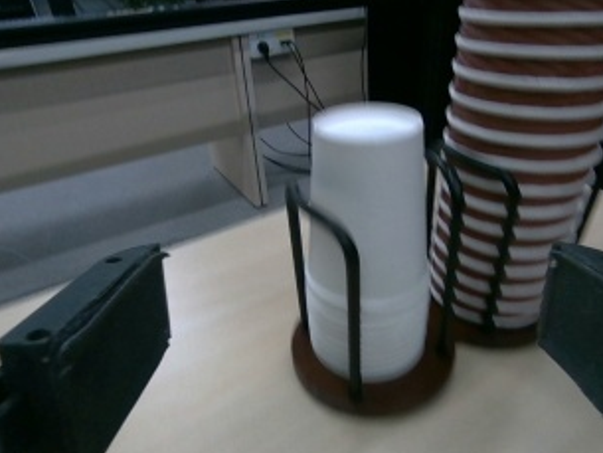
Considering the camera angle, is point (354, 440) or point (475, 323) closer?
point (354, 440)

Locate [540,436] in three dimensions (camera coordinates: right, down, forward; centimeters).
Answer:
(13.0, 11.4, 22.6)

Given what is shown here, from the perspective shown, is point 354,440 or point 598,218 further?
point 598,218

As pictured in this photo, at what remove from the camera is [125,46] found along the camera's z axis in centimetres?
132.9

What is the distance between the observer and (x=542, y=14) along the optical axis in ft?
0.623

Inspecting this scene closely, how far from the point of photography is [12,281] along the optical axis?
153.9 centimetres

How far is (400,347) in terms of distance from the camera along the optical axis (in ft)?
0.811

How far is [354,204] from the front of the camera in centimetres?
20.8

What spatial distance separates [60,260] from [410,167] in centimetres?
171.3

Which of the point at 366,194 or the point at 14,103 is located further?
the point at 14,103

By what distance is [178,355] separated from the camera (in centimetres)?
30.3

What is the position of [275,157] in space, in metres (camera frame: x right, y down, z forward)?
(-0.121, -0.331, 2.071)

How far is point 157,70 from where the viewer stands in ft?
4.679

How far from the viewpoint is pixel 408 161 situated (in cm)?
20.4

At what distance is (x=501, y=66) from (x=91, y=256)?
1.686m

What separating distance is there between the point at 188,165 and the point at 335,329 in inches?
85.62

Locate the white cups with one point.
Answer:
(364, 238)

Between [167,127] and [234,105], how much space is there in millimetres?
252
